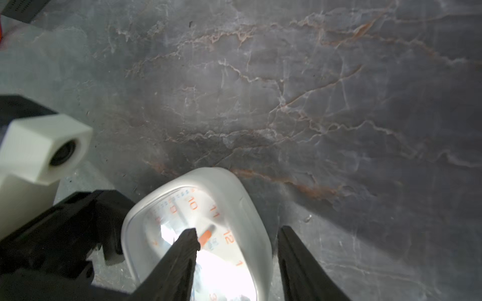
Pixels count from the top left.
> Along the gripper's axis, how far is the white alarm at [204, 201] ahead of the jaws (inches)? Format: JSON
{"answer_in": 0.9}
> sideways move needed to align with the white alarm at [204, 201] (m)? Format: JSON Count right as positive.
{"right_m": -0.022}
